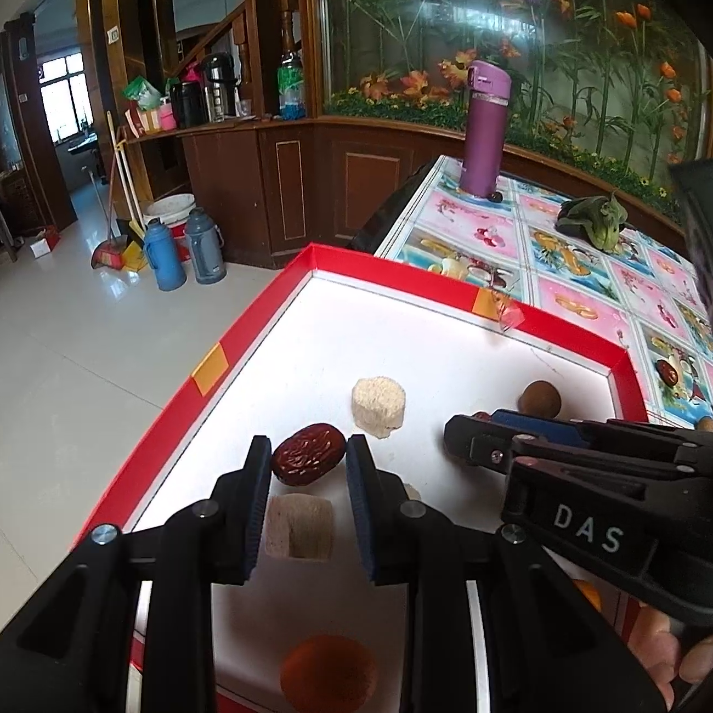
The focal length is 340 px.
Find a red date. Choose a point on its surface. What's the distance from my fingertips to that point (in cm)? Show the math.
Where the fingertips would meet: pixel (305, 449), depth: about 13.1 cm
Red date: pixel (308, 460), depth: about 11.3 cm
Forward = object depth - fingertip depth = 11.3 - 13.1 = -1.8 cm
Right of the fingertips: about 0.1 cm
Down from the fingertips: about 0.0 cm
Distance = sqrt(forward^2 + right^2 + down^2) = sqrt((-1.8)^2 + 0.1^2 + 0.0^2) = 1.8 cm
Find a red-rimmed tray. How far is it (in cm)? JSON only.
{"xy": [249, 341], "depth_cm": 19.4}
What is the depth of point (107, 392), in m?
1.13
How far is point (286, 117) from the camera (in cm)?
111.3
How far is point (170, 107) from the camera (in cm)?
112.7
